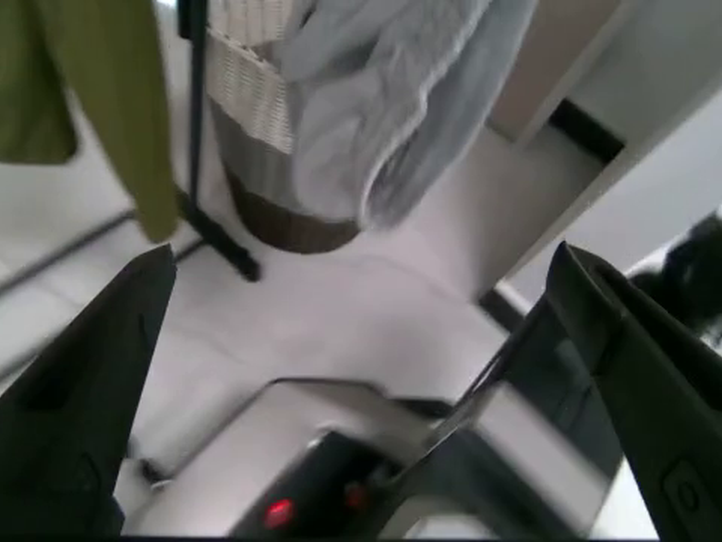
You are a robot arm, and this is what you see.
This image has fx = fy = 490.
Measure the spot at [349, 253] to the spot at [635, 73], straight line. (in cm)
Roughly 97.6 centimeters.
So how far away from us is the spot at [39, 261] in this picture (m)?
Around 0.879 meters.
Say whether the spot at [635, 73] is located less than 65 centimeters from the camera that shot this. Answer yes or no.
No
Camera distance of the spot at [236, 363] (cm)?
The depth is 90.9 centimeters.
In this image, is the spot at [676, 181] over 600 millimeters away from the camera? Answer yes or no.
Yes
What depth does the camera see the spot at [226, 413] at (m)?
Looks like 0.861 meters.
